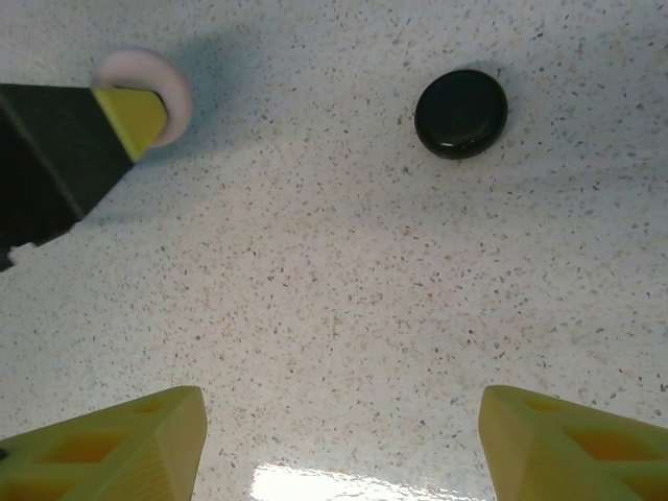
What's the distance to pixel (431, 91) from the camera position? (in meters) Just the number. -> 0.226
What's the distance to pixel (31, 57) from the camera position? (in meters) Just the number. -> 0.400
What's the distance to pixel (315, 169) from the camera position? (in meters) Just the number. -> 0.267
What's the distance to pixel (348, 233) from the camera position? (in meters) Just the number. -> 0.253
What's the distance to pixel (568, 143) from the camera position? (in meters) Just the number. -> 0.213
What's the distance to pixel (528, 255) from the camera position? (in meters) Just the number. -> 0.214
